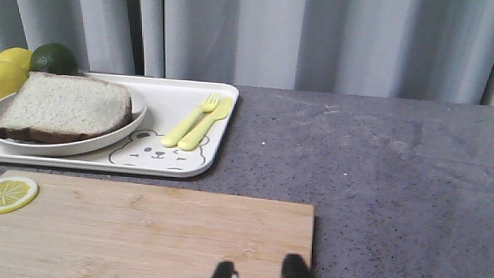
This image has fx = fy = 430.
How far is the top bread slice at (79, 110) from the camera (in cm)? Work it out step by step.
Physical size ≈ 14.2 cm
Edge pixels: (9, 104), (131, 115)
Size in the image = √((131 - 9)² + (115 - 104)²) = 122 px
Depth = focal length · physical size / size in the image = 430 · 14.2 / 122 = 50.0 cm
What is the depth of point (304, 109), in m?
0.65
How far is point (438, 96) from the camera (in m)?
0.72
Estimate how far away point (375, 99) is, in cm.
68.8
